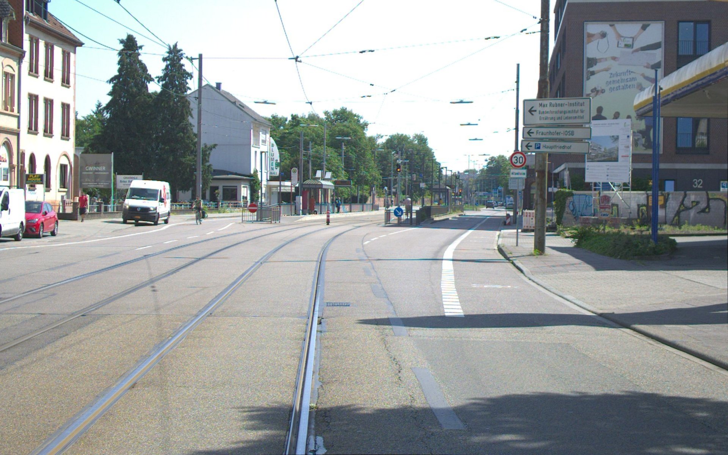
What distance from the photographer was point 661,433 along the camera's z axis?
853cm

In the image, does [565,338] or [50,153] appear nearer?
[565,338]

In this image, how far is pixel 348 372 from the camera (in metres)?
11.3

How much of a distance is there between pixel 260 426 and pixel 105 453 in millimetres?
1275

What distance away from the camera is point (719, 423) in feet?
29.8

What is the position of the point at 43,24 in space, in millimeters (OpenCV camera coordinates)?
(-18328, -11369, 74789)

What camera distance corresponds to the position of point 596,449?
7.84m

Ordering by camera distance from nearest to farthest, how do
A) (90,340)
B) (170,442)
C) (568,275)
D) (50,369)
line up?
(170,442)
(50,369)
(90,340)
(568,275)

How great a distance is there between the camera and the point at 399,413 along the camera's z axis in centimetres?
920

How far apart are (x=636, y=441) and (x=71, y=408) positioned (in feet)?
12.9

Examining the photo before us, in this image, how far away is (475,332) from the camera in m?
14.9

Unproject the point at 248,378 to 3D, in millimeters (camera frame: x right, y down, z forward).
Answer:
(-940, 1284, 10811)

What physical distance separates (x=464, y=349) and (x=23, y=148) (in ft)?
204

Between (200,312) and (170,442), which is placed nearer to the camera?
(170,442)

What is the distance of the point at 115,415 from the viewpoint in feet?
29.1

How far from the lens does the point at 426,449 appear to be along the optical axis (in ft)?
25.6

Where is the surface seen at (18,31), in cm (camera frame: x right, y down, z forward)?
(-1882, -1041, 7119)

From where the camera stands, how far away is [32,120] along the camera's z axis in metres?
72.8

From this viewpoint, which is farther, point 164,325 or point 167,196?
point 167,196

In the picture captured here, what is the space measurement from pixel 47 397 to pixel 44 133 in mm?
67991

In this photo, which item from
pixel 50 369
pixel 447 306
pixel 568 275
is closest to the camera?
pixel 50 369

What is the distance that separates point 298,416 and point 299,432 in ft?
1.64

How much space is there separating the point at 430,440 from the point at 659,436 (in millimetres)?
1517
